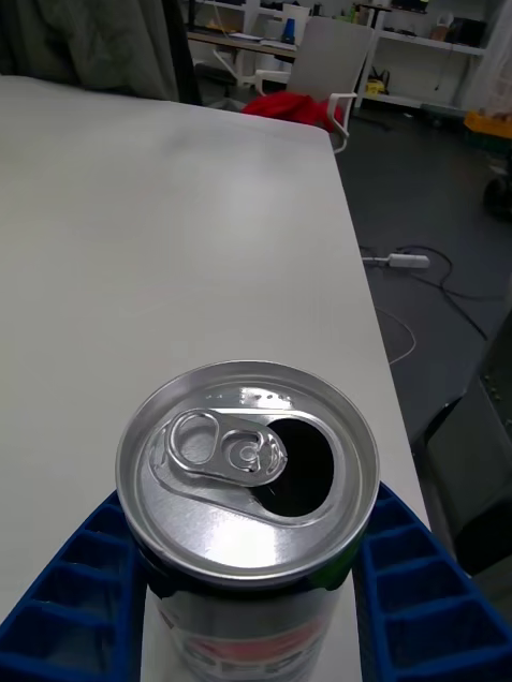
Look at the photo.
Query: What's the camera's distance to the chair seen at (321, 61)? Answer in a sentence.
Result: Relative to the camera, the chair seen at (321, 61) sits at a depth of 7.5 ft.
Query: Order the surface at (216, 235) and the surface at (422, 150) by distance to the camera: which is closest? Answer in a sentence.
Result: When the surface at (216, 235) and the surface at (422, 150) are compared by distance to the camera, the closer is the surface at (216, 235).
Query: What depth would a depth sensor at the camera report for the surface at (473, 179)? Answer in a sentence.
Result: The range from the camera to the surface at (473, 179) is 11.5 ft.
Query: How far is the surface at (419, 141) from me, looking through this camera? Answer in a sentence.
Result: Relative to the camera, the surface at (419, 141) sits at a depth of 14.2 ft.
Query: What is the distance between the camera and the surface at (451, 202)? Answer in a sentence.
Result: The camera's distance to the surface at (451, 202) comes out to 10.0 ft.
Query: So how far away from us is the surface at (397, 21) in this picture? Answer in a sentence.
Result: The z-distance from the camera to the surface at (397, 21) is 15.1 ft.
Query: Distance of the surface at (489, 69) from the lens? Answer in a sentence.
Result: The distance between the lens and the surface at (489, 69) is 14.8 ft.
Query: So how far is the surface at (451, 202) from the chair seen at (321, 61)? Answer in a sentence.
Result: A straight line from the surface at (451, 202) to the chair seen at (321, 61) would be 4.6 ft long.
